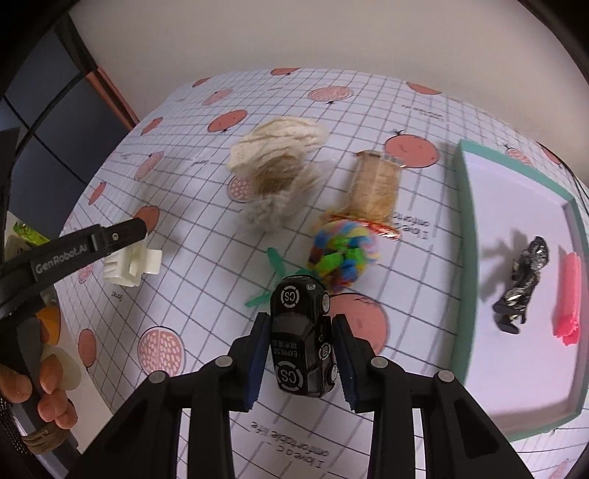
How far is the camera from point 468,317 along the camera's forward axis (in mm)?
133

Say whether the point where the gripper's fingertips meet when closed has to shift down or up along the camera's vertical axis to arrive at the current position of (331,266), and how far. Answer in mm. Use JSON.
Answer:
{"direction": "up", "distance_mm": 32}

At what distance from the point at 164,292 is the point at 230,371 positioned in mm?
183

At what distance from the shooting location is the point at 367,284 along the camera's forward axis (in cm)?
17.8

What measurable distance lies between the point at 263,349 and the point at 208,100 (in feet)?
1.73

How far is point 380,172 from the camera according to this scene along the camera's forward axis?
0.18 metres

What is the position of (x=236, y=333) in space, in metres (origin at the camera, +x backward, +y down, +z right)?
(-0.182, 0.062, -0.053)

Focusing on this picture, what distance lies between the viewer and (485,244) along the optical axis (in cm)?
16.4

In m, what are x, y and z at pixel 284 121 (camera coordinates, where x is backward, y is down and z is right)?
(-0.203, -0.143, -0.015)

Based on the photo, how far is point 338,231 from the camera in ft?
0.49

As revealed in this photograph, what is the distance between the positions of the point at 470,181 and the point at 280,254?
0.20 metres

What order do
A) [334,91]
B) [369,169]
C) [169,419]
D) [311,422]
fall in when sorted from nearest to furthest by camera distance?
1. [169,419]
2. [311,422]
3. [369,169]
4. [334,91]

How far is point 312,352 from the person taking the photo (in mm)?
108

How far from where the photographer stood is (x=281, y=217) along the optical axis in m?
0.19

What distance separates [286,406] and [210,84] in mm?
685

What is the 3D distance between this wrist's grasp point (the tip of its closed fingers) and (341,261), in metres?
0.05

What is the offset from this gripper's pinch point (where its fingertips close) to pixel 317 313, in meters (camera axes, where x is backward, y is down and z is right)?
(0.015, -0.010, 0.008)

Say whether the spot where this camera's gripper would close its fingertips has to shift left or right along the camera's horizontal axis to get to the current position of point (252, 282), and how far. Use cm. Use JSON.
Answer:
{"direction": "left", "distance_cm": 4.2}

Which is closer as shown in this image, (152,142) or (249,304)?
(249,304)

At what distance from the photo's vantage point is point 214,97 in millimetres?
382

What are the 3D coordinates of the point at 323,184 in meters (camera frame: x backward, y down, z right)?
(-0.224, -0.078, 0.025)

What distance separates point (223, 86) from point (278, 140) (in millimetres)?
404

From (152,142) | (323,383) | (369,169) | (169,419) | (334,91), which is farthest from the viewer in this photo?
(152,142)

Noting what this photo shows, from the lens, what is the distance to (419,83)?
0.28 meters

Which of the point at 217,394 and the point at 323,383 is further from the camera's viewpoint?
the point at 323,383

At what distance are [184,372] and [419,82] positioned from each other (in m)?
0.57

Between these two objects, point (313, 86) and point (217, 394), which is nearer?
point (217, 394)
